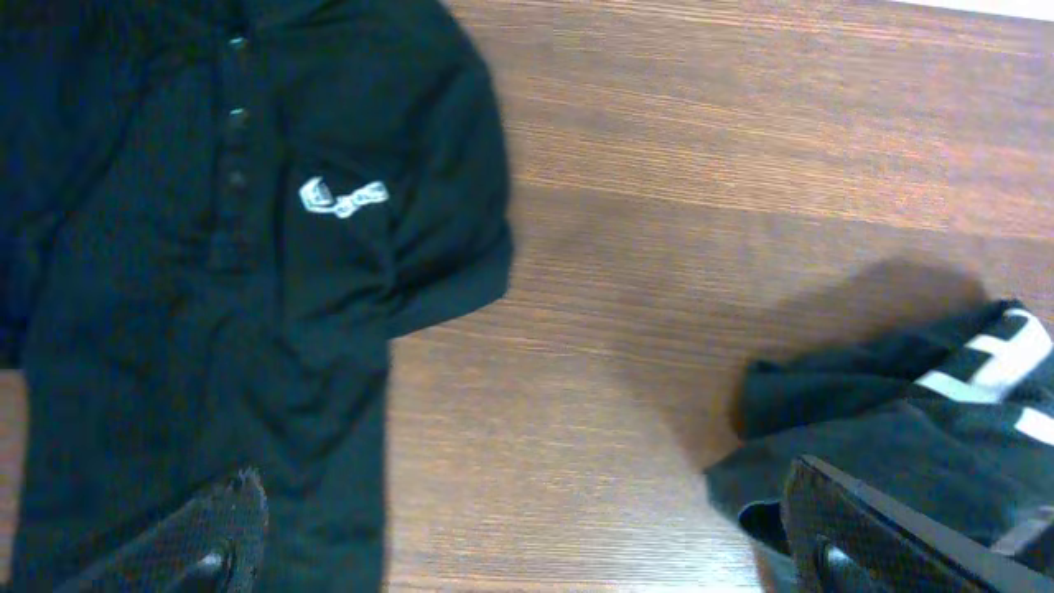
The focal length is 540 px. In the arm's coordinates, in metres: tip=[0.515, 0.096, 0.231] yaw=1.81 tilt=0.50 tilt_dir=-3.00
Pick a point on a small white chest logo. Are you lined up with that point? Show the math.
Small white chest logo: at (343, 205)
Going straight down, the gripper lands at: (506, 368)
Error right in the image ≈ -0.096 m
Error up in the image ≈ 0.096 m
Image right, in the arm's axes = (cos(yaw), sin(yaw)) = (cos(1.81), sin(1.81)) = (-0.237, 0.972)
Image up, in the arm's axes = (-sin(yaw), cos(yaw)) = (-0.972, -0.237)
Move = error right × image right + error up × image up = -0.096 × (-0.237, 0.972) + 0.096 × (-0.972, -0.237) = (-0.071, -0.116) m
Goal = tip + move = (0.515, 0.096) + (-0.071, -0.116) = (0.444, -0.020) m
Distance to move = √((-0.071)² + (-0.116)²) = 0.136 m
Lined up (within 0.02 m)? 0.136 ≥ 0.02, so no
